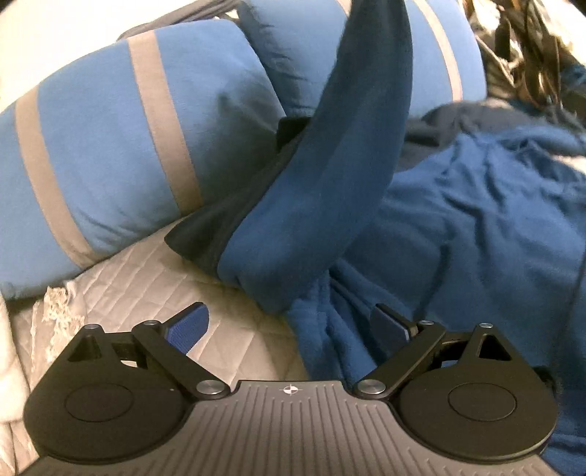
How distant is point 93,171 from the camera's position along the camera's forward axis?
293 mm

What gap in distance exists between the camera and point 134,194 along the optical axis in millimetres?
335

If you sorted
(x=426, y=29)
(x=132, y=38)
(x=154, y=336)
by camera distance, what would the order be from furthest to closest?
(x=426, y=29)
(x=132, y=38)
(x=154, y=336)

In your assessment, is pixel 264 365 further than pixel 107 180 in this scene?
No

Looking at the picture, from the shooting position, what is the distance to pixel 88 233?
31.5cm

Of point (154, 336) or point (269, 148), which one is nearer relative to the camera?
point (154, 336)

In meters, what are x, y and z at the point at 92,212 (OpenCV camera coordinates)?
(-0.284, -0.042, 0.308)

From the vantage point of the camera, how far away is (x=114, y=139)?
29.6 cm

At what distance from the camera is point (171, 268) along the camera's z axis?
0.323 meters

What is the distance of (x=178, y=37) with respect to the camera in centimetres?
30.8

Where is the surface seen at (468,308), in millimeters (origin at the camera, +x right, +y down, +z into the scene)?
(141, 53, 178)

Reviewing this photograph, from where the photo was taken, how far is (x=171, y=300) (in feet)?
0.928

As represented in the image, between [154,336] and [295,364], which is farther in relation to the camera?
[295,364]

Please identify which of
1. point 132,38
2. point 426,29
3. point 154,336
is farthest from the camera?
point 426,29

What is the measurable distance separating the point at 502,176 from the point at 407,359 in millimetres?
366

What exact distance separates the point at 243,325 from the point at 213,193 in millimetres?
232

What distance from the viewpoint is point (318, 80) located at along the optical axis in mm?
401

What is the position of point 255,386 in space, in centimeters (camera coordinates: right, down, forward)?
(-0.9, 3.6, 6.0)

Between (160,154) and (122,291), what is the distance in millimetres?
196

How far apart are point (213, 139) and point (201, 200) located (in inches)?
3.75

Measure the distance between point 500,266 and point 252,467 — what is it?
24.6 cm

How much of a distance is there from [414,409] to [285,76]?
0.464m

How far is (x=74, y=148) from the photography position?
0.885 feet
